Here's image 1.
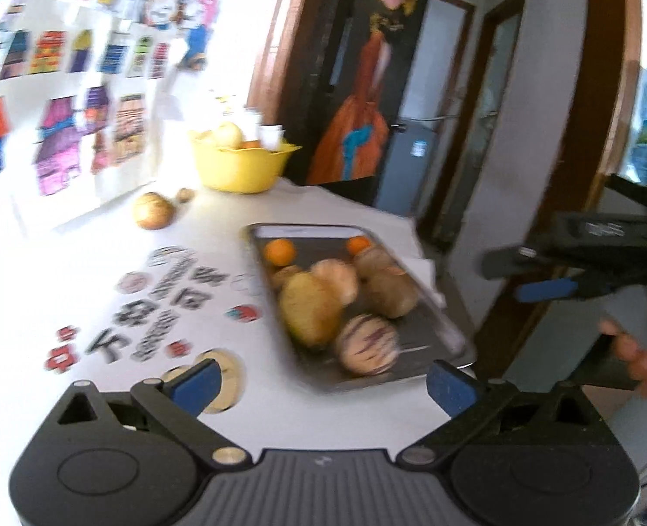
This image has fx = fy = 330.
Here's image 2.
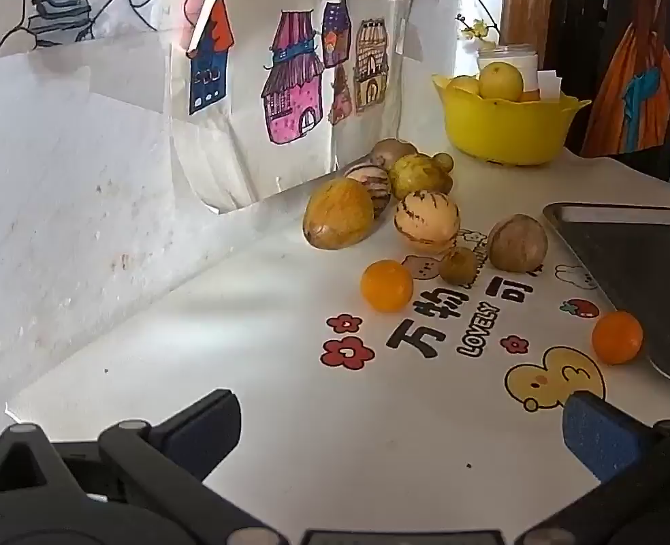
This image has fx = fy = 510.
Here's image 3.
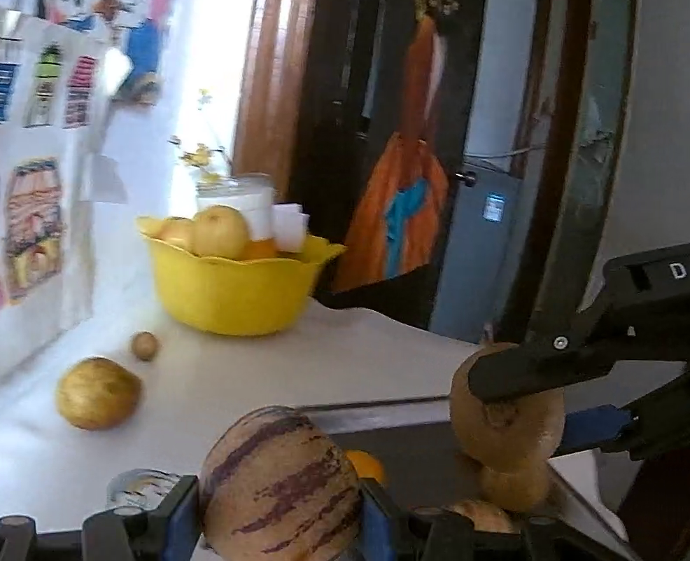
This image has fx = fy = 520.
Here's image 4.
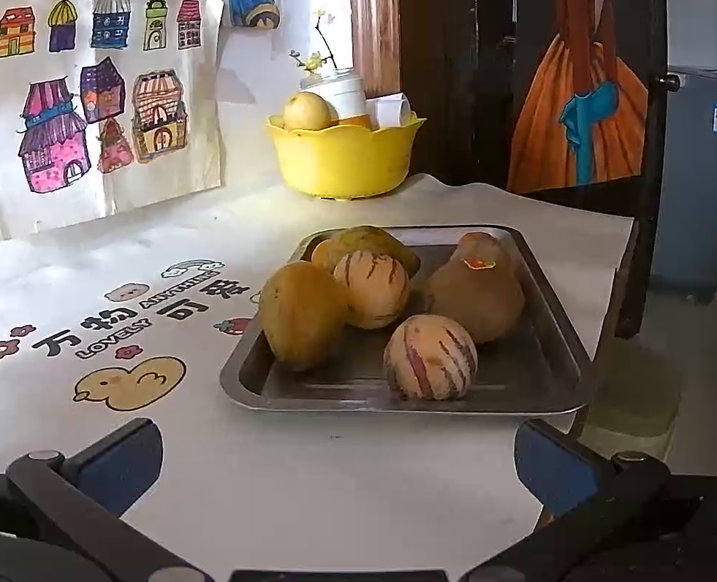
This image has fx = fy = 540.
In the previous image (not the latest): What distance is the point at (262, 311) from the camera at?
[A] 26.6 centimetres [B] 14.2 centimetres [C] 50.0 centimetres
[C]
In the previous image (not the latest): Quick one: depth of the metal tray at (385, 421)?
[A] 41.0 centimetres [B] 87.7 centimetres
[A]
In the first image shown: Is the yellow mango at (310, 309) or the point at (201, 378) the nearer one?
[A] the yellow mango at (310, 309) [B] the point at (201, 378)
[B]
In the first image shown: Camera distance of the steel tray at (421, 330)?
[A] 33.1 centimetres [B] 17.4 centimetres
[A]
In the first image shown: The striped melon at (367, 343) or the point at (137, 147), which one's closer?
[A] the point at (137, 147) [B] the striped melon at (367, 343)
[B]
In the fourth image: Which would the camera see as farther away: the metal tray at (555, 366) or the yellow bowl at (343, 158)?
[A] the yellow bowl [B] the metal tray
[A]
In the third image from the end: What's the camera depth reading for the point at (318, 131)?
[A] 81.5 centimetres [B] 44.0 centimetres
[B]
